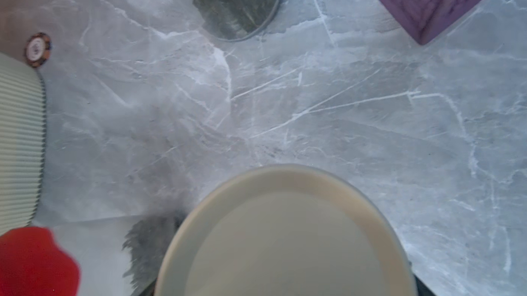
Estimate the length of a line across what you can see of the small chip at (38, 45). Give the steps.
Physical size ~ 4.1 cm
Opposite edges: (35, 68), (40, 33)
Size in pixels = sqrt((40 - 35)**2 + (68 - 33)**2) = 35 px
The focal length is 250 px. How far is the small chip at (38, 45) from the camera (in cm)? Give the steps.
Depth = focal length * physical size / size in pixels = 250 * 4.1 / 35 = 29.3 cm
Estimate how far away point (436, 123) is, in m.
0.19
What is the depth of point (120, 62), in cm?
27.2
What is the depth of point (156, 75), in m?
0.26
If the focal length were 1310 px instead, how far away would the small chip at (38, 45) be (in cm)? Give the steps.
Depth = focal length * physical size / size in pixels = 1310 * 4.1 / 35 = 153.5 cm
